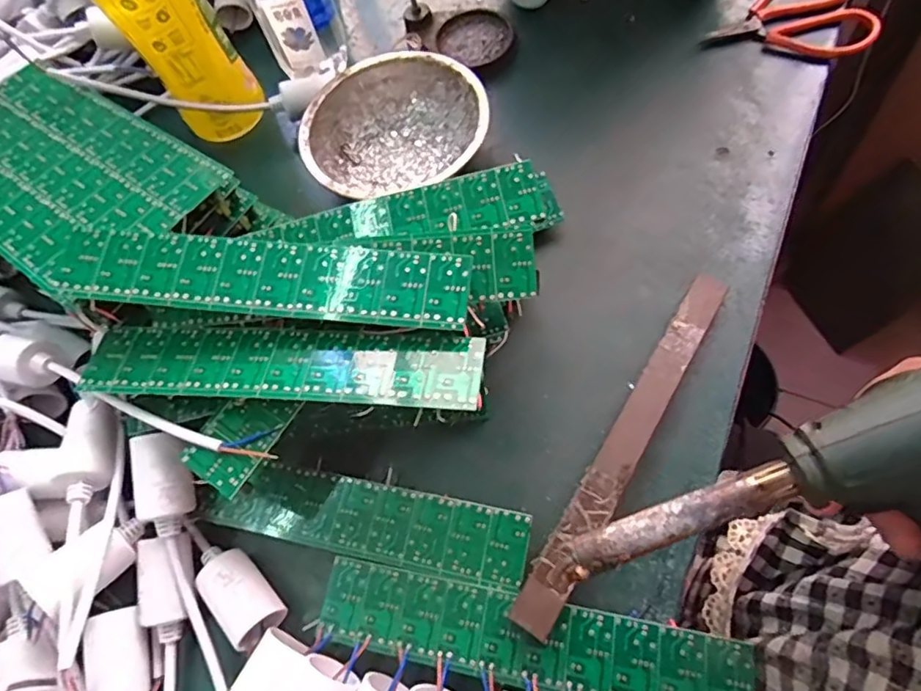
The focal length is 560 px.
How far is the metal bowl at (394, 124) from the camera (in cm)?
39.5
